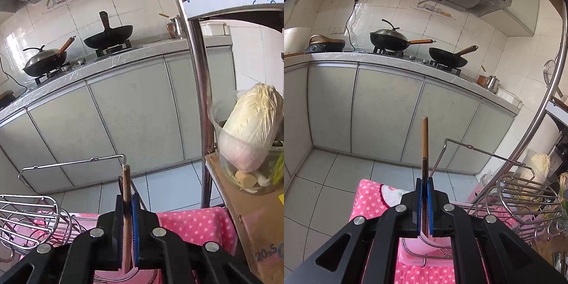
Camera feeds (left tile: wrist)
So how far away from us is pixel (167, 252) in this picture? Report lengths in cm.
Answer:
6.2 centimeters
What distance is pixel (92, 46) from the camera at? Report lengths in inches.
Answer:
36.3 inches
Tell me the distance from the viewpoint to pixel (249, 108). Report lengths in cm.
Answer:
29.4 centimeters
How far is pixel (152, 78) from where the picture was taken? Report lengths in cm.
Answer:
80.4 centimeters
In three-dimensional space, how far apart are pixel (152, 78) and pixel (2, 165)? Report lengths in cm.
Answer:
111.8 centimeters
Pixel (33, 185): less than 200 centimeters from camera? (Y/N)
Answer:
Y
